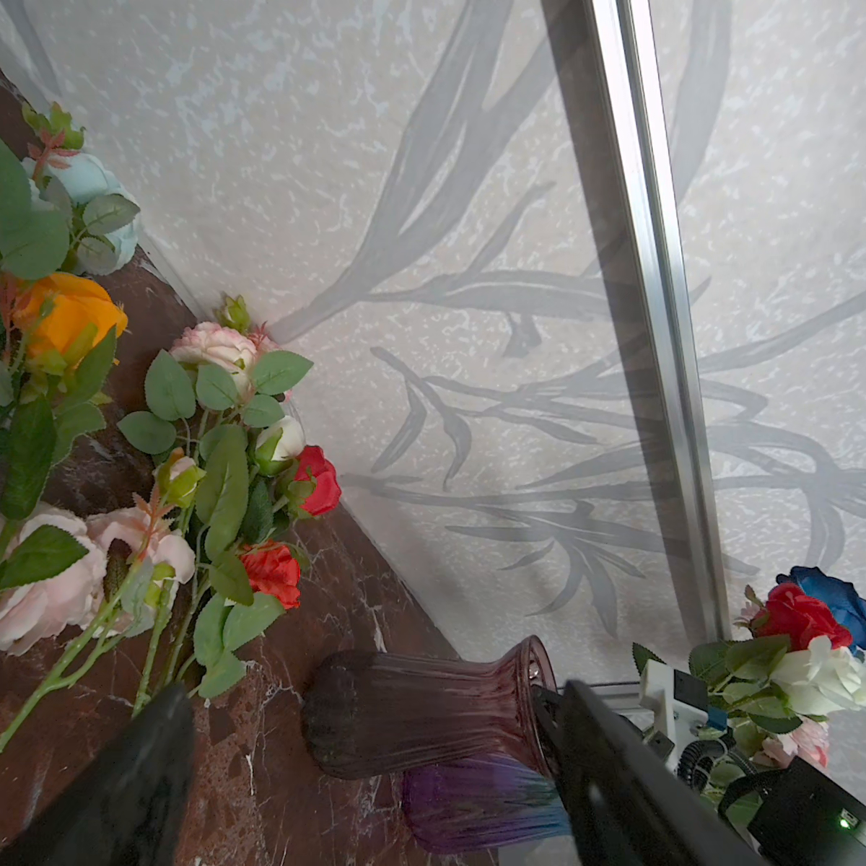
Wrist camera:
Vertical direction in the photo, the vase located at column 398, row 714 to the big leaf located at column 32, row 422: up.
Since the vase won't move, the big leaf must go to the right in the image to meet it.
Distance to the camera of the big leaf, compared with the vase: closer.
